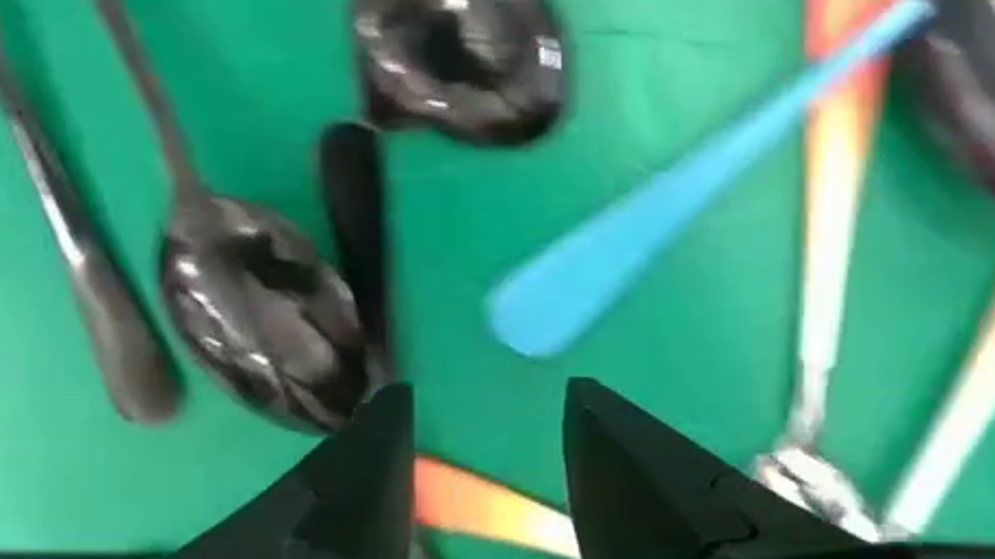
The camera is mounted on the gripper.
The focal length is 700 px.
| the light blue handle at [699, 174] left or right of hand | right |
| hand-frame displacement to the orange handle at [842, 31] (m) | 0.08 to the right / 0.06 up / 0.06 forward |
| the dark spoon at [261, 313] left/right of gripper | left |
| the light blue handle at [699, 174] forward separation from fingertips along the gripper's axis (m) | 0.07 |
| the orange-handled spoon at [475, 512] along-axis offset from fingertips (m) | 0.06 |
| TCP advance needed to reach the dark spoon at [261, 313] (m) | 0.06 |
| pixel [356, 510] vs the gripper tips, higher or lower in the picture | lower |
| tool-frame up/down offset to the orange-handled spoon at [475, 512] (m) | 0.07 down |
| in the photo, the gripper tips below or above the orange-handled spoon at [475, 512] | above |
